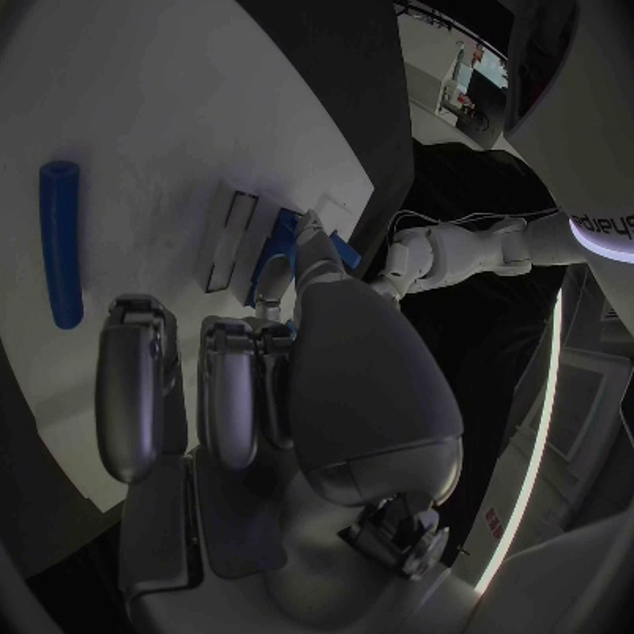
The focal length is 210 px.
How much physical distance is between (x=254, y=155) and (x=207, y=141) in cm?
3.3

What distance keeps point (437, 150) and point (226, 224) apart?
5.188 feet

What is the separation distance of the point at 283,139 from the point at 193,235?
74 millimetres

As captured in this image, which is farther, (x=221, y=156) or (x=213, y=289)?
(x=213, y=289)

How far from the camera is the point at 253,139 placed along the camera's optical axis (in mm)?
98

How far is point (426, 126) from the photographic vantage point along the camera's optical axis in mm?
1185

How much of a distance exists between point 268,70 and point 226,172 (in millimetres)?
51

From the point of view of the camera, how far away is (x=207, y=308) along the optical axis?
145 mm

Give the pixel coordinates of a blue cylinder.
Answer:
[62,242]

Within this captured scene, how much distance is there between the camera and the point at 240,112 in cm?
8.2

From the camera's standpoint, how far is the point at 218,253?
0.368ft

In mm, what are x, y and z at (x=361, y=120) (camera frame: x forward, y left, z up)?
(176, -49, 157)

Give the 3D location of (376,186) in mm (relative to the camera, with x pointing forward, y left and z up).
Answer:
(325, -103, 174)

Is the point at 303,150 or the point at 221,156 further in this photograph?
the point at 303,150

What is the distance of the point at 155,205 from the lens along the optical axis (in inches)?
2.86

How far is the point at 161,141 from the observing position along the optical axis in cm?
5.9

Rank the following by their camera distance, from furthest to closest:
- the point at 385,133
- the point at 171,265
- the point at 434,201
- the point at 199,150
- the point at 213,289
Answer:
the point at 434,201 > the point at 385,133 > the point at 213,289 > the point at 171,265 > the point at 199,150

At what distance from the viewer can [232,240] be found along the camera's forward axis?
0.378 feet
